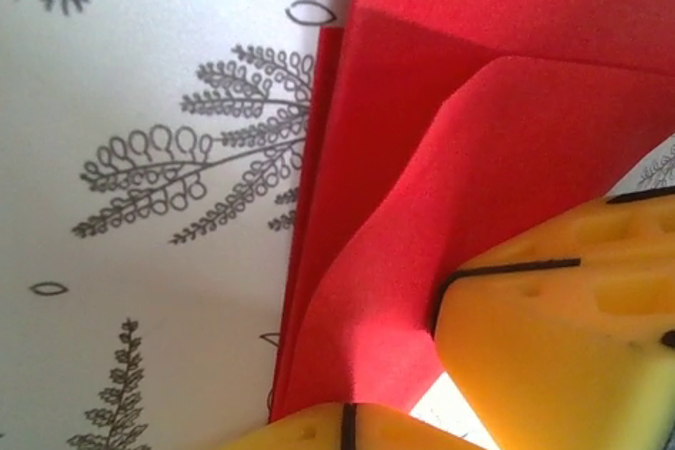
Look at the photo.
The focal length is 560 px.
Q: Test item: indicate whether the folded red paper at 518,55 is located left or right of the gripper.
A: Right
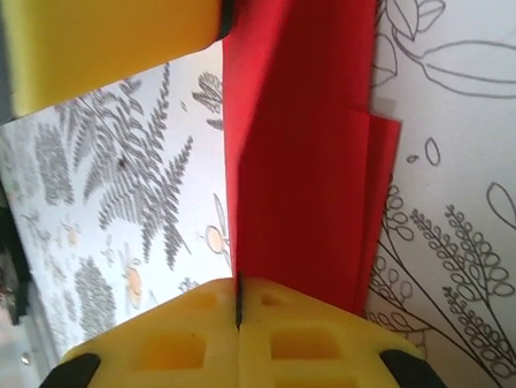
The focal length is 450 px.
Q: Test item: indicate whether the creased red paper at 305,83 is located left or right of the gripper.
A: Right
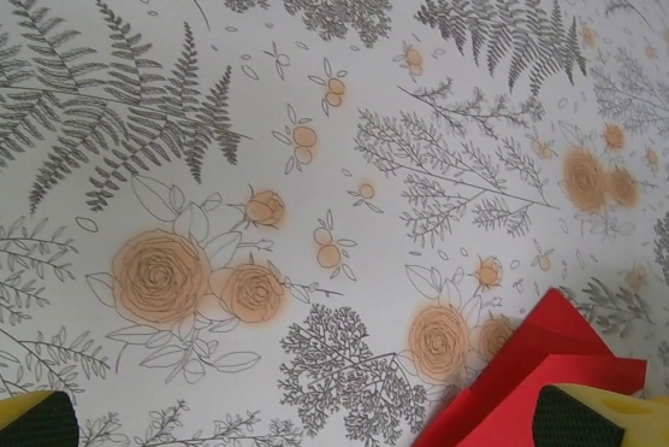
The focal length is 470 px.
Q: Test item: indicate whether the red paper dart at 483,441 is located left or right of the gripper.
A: Right
